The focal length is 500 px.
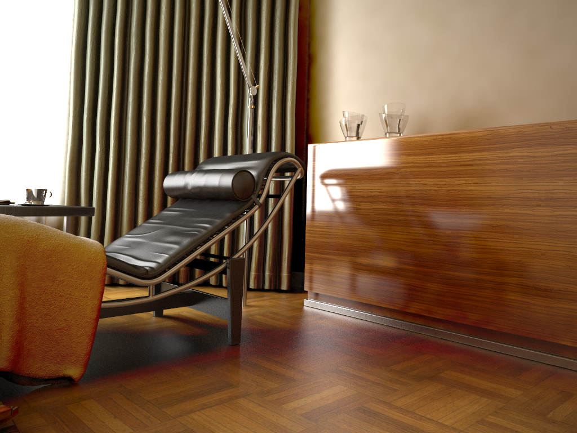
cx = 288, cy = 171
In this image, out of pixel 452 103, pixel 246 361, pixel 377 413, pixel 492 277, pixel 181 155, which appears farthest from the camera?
pixel 181 155

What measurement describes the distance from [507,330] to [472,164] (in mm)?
671

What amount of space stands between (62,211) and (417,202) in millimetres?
1629

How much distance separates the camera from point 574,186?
70.8 inches

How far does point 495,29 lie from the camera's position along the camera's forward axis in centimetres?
251

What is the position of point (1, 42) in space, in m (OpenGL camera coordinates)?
(-1.77, 0.80, -3.07)

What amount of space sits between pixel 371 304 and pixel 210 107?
1.67 metres

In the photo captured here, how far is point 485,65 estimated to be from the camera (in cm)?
253

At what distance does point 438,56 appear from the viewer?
8.96ft

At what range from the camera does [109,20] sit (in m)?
3.29

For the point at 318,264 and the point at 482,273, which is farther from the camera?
the point at 318,264

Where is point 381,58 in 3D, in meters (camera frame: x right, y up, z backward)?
(0.56, 0.68, -3.01)

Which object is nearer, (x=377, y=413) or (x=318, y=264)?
(x=377, y=413)

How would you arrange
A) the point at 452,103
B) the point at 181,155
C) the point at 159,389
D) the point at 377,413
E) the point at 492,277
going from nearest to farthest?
the point at 377,413 < the point at 159,389 < the point at 492,277 < the point at 452,103 < the point at 181,155

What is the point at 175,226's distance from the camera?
2119 millimetres

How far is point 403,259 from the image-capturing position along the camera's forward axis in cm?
230

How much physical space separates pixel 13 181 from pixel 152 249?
164 centimetres

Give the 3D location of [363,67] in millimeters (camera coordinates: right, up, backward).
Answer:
(466, 651, -3109)

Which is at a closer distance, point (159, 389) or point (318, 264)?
point (159, 389)

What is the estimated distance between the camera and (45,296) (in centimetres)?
149

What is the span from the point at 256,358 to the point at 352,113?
143 cm

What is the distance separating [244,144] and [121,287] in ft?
3.93

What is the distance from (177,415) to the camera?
1313mm
